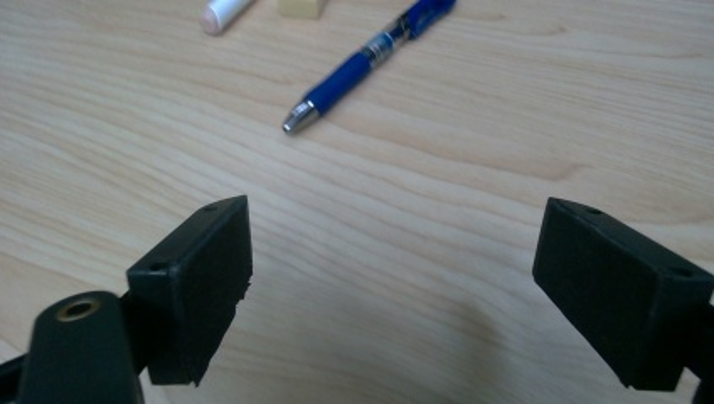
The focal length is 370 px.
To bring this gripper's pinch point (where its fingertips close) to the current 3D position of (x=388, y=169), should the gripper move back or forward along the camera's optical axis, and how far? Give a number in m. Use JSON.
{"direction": "forward", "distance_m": 0.036}

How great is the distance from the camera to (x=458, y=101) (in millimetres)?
169

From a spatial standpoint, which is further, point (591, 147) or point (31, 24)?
point (31, 24)

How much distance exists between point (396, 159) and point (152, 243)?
98 millimetres

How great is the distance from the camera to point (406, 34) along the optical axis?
0.625ft

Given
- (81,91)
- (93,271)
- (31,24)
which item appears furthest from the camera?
(31,24)

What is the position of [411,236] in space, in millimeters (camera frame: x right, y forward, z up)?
(20, 132, -13)

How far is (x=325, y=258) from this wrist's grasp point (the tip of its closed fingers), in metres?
0.029

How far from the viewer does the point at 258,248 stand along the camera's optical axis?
0.431 ft

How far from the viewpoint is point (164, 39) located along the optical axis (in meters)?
0.199

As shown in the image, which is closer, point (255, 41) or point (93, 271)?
point (93, 271)

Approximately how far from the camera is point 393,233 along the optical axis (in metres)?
0.133

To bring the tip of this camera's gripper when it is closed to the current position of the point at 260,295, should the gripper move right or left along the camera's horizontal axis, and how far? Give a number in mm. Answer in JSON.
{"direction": "left", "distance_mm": 41}

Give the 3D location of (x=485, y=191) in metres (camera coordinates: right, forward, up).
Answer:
(0.050, 0.143, 0.004)

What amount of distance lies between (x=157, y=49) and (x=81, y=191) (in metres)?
0.092

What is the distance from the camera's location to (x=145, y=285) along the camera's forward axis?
0.062m

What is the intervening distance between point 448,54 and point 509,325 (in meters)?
0.136

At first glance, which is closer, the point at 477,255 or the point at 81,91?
the point at 477,255

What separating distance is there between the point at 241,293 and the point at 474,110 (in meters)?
0.129

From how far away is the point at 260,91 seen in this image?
175 mm

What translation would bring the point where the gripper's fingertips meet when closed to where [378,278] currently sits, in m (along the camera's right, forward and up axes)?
(-0.002, 0.012, -0.020)

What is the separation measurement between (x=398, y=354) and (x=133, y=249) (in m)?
0.100

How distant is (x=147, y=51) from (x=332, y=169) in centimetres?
13.0

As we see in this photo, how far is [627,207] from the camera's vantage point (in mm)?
138

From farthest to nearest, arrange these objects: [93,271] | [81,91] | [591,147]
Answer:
[81,91] > [591,147] > [93,271]

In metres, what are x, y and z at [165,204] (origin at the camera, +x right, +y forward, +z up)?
(-0.074, 0.141, -0.001)

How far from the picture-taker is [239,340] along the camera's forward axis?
0.373 ft
